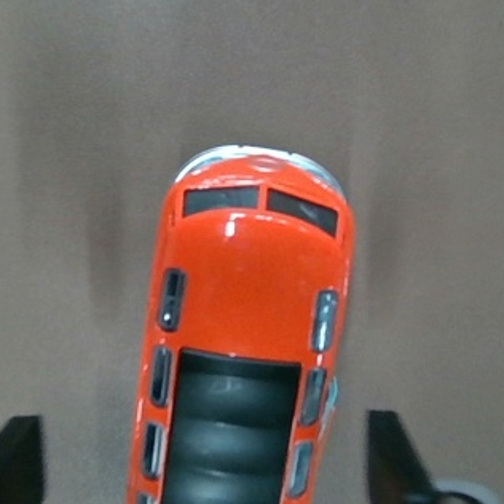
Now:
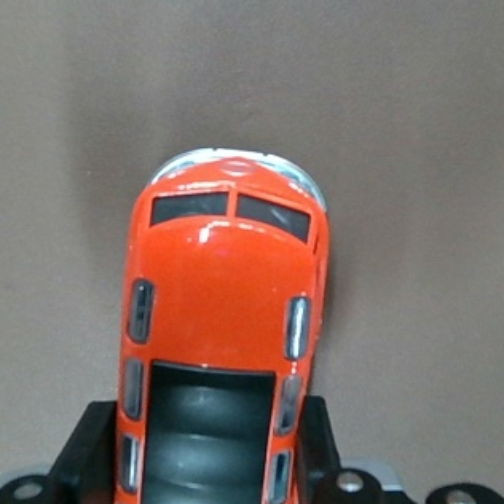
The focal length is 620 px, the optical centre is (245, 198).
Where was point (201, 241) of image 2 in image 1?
moved
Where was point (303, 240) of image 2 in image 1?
moved
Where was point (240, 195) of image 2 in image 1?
moved
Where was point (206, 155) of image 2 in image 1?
moved
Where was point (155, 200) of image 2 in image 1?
moved
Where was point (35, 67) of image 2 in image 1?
out of view
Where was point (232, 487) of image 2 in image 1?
moved
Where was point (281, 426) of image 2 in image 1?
moved
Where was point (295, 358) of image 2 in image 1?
moved
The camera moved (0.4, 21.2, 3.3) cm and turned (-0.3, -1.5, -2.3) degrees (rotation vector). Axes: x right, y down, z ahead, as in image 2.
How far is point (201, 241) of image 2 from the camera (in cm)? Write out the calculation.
In image 1: it moved, so can't triangulate
Depth by eye ≈ 13.2 cm
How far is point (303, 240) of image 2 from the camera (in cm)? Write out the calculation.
In image 1: it moved, so can't triangulate
Depth by eye ≈ 13.6 cm
